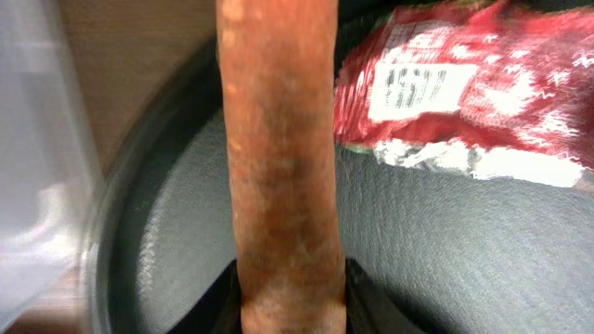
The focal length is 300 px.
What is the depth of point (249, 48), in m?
0.067
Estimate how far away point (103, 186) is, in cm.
14.4
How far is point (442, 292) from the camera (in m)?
0.147
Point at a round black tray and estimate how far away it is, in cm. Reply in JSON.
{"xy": [445, 250], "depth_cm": 13.9}
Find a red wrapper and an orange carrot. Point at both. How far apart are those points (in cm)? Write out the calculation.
Red wrapper: at (464, 84), depth ≈ 9.3 cm
Orange carrot: at (279, 158), depth ≈ 7.3 cm
Gap in the image plane ≈ 6.1 cm
Depth gap = 9.3 - 7.3 = 2.0 cm
Distance = sqrt(gap in the image plane^2 + depth gap^2) = sqrt(6.1^2 + 2.0^2) = 6.4 cm
